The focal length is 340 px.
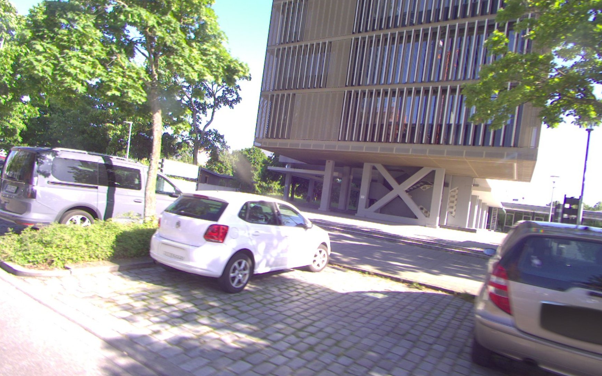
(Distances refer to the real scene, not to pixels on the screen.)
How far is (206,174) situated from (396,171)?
149 feet

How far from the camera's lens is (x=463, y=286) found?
6979 millimetres

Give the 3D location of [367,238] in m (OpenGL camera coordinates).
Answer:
(2.72, -1.99, -13.65)

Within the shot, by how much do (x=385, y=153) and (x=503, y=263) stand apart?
771 inches

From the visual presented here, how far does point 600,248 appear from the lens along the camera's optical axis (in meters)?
2.85

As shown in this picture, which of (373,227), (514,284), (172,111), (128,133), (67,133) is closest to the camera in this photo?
(514,284)

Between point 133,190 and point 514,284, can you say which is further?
point 133,190

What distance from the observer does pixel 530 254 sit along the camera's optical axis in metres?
3.18

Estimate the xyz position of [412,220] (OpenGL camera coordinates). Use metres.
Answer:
(8.64, -2.42, -25.99)

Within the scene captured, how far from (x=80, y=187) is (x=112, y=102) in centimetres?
228

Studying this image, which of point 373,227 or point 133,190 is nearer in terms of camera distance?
point 133,190

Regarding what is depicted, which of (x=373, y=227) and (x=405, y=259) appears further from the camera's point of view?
(x=373, y=227)

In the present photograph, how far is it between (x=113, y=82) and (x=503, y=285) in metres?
6.08

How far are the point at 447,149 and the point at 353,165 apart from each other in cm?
1152

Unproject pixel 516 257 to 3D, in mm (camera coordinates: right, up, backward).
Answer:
(2083, -644, -3200)

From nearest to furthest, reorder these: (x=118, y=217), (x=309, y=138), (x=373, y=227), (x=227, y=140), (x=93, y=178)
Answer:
(x=118, y=217) → (x=93, y=178) → (x=373, y=227) → (x=309, y=138) → (x=227, y=140)

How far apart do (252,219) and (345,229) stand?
1024cm

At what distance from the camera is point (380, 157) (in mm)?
24503

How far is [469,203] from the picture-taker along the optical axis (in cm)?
2761

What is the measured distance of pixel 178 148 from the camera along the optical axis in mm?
33878

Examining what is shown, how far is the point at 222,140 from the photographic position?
3115 centimetres

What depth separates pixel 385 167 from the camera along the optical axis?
31175 mm

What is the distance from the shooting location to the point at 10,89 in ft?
42.7
